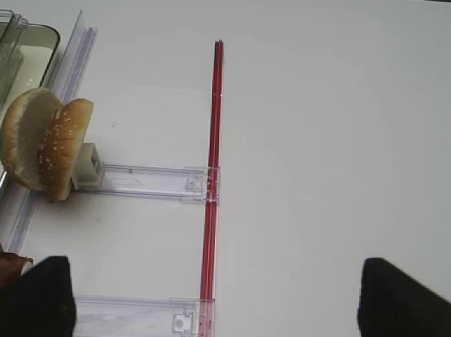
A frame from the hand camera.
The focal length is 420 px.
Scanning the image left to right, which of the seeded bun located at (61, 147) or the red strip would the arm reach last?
the red strip
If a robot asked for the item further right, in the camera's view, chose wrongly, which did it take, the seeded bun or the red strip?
the seeded bun
